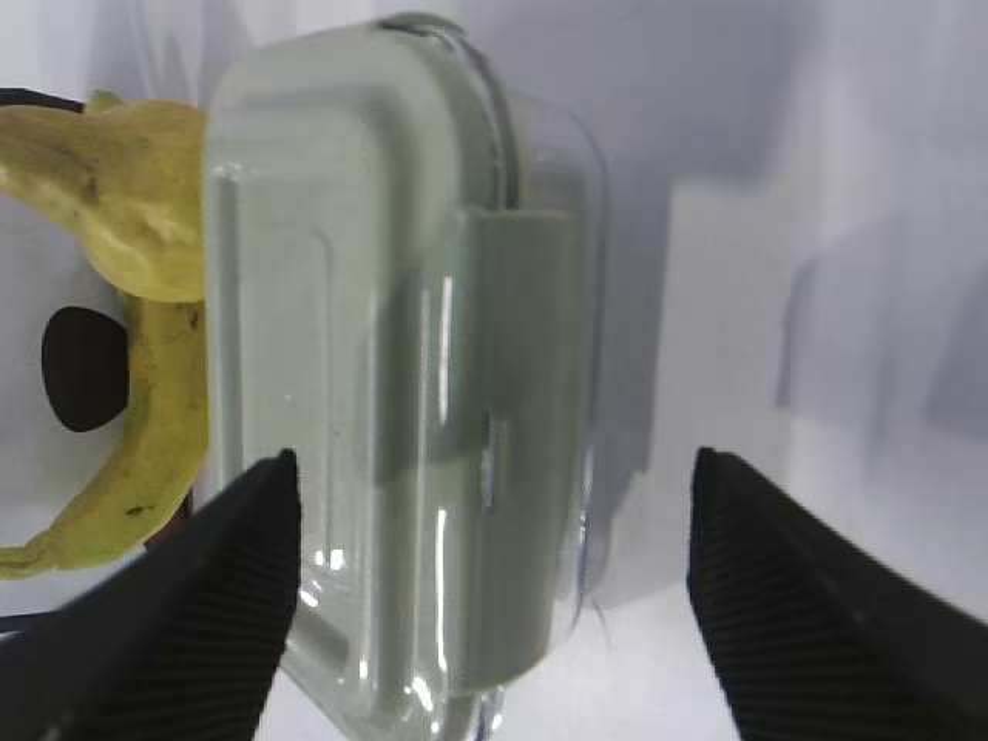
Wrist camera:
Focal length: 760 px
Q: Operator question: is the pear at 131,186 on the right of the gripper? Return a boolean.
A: False
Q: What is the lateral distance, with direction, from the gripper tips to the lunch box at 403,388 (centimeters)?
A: 1.5 centimeters to the left
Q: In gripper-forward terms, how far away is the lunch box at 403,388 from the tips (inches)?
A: 0.7 inches
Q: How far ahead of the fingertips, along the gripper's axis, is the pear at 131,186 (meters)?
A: 0.148 meters
